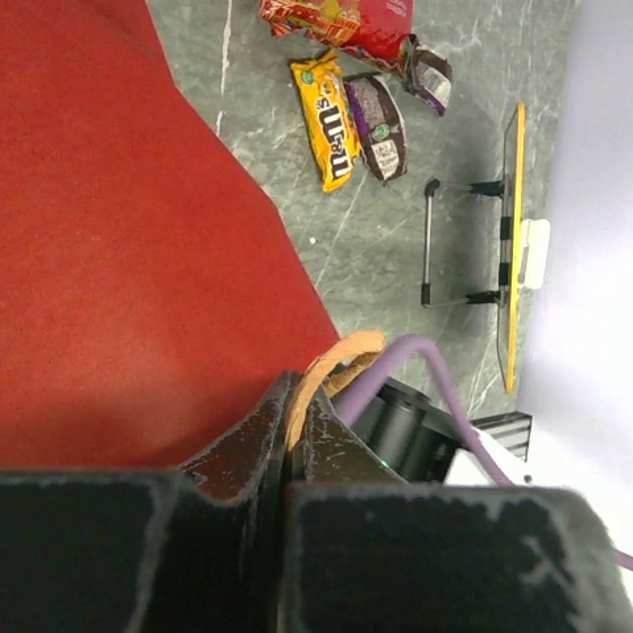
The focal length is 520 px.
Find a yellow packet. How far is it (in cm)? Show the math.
Position in the image: (332, 137)
Edges: (313, 59), (345, 182)
Apparent size = sqrt((345 - 313)^2 + (182 - 59)^2) = 127 px
Real size: about 11.3 cm
Distance = focal length * real size / apparent size = 520 * 11.3 / 127 = 46.3 cm
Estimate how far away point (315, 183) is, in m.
0.510
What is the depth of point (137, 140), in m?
0.202
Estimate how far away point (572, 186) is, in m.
0.848
